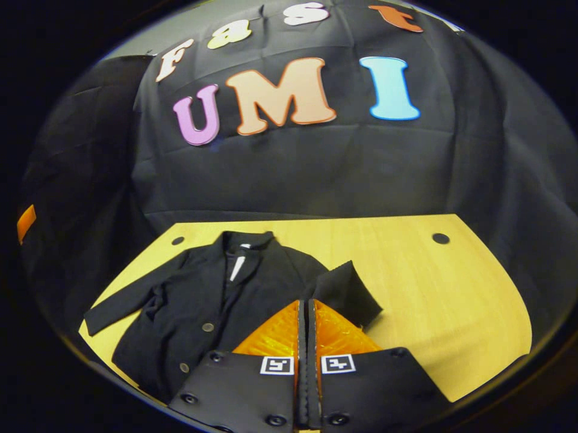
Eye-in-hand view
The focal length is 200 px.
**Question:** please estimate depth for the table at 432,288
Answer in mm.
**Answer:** ~285 mm

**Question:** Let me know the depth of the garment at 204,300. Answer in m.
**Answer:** ~0.354 m

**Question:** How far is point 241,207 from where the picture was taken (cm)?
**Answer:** ~86.1 cm

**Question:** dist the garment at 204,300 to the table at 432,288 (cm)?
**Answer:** ~46.5 cm

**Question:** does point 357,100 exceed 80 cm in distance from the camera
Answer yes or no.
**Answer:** no

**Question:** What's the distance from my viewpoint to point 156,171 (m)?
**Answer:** ~0.919 m

